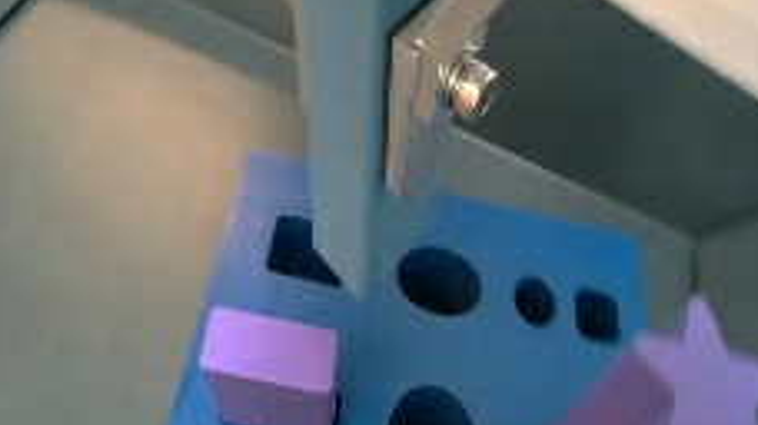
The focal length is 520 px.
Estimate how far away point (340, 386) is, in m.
0.253
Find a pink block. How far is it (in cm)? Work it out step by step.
Position in the image: (264, 373)
Opposite edges: (199, 361), (332, 390)
Size in pixels = sqrt((332 - 199)**2 + (390 - 361)**2) = 136 px
Physical size ~ 5.3 cm
Depth = focal length * physical size / size in pixels = 520 * 5.3 / 136 = 20.3 cm
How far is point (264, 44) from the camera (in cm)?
42.3
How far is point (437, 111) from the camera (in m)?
0.126
